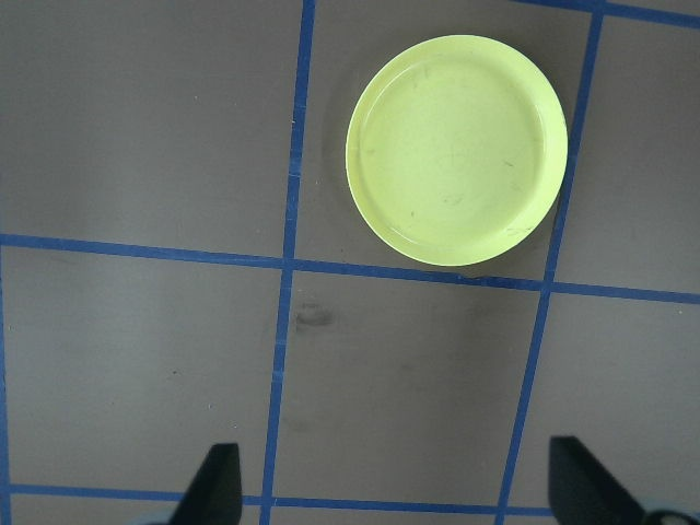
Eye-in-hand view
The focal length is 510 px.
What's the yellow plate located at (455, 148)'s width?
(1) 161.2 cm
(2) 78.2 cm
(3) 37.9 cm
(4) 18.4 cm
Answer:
4
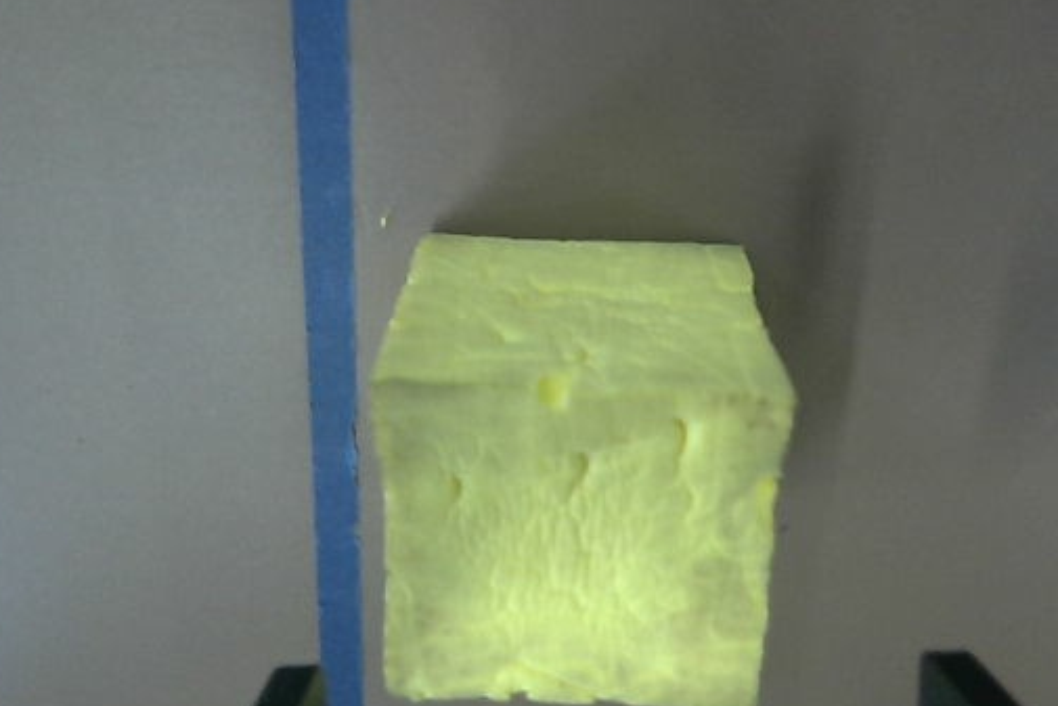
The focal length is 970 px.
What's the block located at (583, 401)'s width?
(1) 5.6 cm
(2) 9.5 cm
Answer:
1
